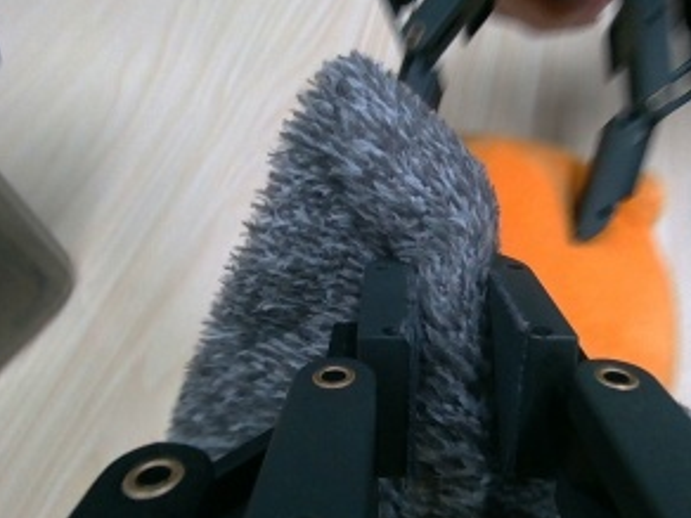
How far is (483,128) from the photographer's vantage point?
28.1 cm

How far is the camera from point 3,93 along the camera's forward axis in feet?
1.146

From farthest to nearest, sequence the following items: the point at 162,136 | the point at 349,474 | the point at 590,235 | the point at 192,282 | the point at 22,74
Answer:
the point at 22,74 → the point at 162,136 → the point at 192,282 → the point at 590,235 → the point at 349,474

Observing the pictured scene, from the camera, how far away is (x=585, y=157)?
26.1 cm

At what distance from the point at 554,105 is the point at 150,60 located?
261 millimetres

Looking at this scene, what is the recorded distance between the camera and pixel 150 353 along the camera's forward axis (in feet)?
0.766

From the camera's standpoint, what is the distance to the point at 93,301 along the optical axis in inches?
9.94

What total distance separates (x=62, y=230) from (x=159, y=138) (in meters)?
0.073

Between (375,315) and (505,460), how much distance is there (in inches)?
1.22

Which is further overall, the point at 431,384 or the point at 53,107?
the point at 53,107

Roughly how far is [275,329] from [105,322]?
0.179 metres

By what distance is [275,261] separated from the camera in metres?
0.096

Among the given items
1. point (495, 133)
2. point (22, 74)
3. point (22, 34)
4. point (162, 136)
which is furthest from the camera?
point (22, 34)

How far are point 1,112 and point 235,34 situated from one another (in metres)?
0.152

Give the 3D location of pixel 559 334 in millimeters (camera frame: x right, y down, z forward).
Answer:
(31, 11, 71)

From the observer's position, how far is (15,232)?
0.216 metres

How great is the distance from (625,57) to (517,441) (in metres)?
0.124

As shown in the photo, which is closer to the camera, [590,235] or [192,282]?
[590,235]

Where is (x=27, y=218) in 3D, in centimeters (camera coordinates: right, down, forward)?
(-13.0, -1.6, 22.4)

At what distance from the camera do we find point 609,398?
0.063 meters

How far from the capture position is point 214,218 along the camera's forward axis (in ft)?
0.888

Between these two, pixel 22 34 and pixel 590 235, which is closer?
pixel 590 235

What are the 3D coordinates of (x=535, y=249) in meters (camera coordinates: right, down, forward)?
(0.054, -0.003, 0.142)
